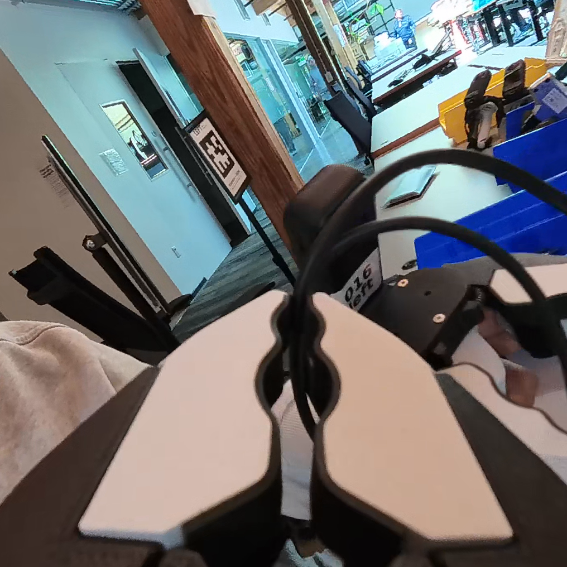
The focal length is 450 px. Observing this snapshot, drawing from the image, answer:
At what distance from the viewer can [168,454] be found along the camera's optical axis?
7.5 cm

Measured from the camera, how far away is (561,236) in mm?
620

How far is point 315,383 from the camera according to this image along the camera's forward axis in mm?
104

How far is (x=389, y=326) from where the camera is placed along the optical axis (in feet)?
0.76

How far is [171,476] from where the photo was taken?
0.07 meters

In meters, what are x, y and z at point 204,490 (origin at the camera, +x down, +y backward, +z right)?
(0.033, -0.068, -0.012)

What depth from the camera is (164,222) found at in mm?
4735

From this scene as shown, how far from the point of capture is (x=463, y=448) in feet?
0.25

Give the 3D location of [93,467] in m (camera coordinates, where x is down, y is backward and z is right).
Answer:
(0.031, -0.072, -0.031)

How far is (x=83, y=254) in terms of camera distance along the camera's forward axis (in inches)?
162.87

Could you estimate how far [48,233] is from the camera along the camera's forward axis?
416.3 centimetres

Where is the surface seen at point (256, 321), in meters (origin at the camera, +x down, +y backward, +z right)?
(0.011, -0.112, -0.006)
